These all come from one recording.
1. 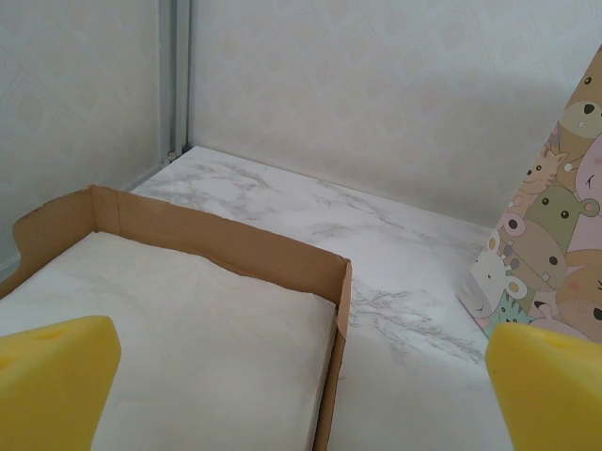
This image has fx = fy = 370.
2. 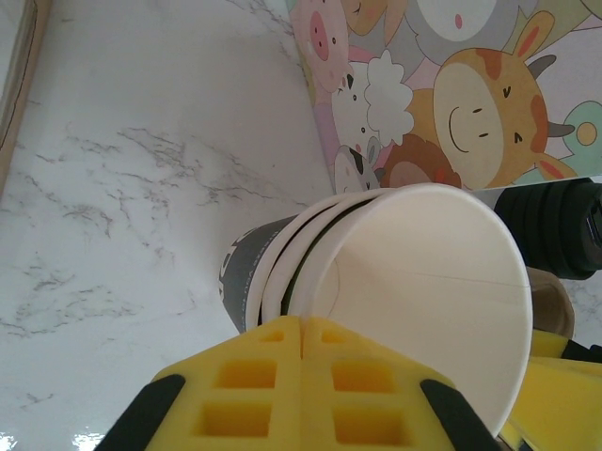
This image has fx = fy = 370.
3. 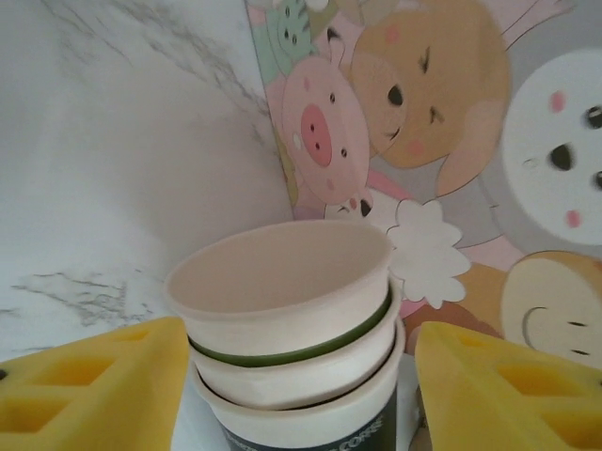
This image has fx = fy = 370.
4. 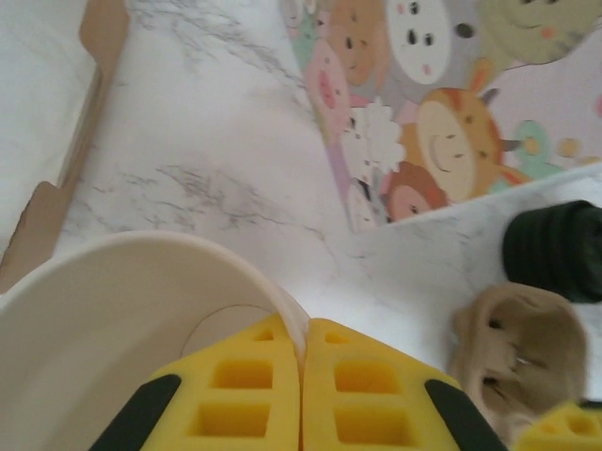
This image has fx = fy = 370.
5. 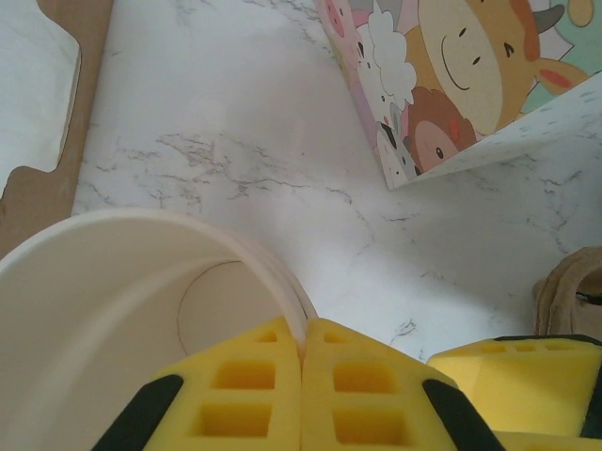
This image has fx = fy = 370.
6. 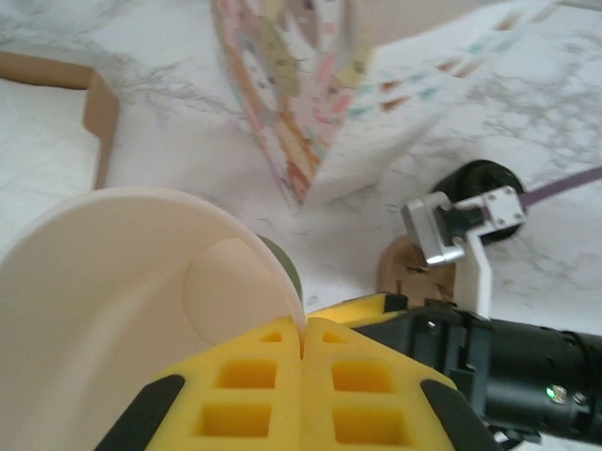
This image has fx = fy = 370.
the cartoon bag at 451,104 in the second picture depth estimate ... 16.0 centimeters
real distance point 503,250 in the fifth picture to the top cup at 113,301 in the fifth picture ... 23.2 centimeters
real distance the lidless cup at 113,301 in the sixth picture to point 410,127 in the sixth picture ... 20.8 centimeters
